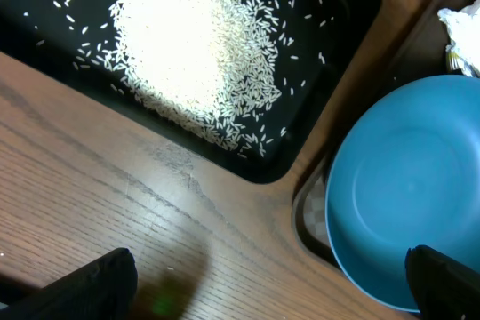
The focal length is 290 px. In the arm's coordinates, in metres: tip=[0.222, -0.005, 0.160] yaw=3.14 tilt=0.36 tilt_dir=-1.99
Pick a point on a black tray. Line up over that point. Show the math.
Black tray: pixel (11, 34)
Where the gripper would land: (240, 178)
Error right in the picture ≈ -0.176 m
Error up in the picture ≈ 0.114 m
Picture right, in the arm's axes = (cos(yaw), sin(yaw)) = (cos(3.14), sin(3.14)) = (-1.000, 0.002)
Picture up, in the arm's axes = (-sin(yaw), cos(yaw)) = (-0.002, -1.000)
Move = error right × picture right + error up × picture up = -0.176 × (-1.000, 0.002) + 0.114 × (-0.002, -1.000) = (0.176, -0.114) m
Target = tip + move = (0.222, -0.005) + (0.176, -0.114) = (0.398, -0.119) m
Distance to move = √(0.176² + (-0.114)²) = 0.210 m
Lined up before the move (within 0.02 m)? 0.210 ≥ 0.02, so no
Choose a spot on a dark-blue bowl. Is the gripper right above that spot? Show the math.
Dark-blue bowl: pixel (439, 179)
Where the gripper would land: (240, 178)
Error right in the picture ≈ 0.197 m
Error up in the picture ≈ -0.007 m
Picture right, in the arm's axes = (cos(yaw), sin(yaw)) = (cos(3.14), sin(3.14)) = (-1.000, 0.002)
Picture up, in the arm's axes = (-sin(yaw), cos(yaw)) = (-0.002, -1.000)
Move = error right × picture right + error up × picture up = 0.197 × (-1.000, 0.002) + (-0.007) × (-0.002, -1.000) = (-0.197, 0.007) m
Target = tip + move = (0.222, -0.005) + (-0.197, 0.007) = (0.025, 0.002) m
Distance to move = √((-0.197)² + 0.007²) = 0.197 m
Lined up (within 0.02 m)? 0.197 ≥ 0.02, so no
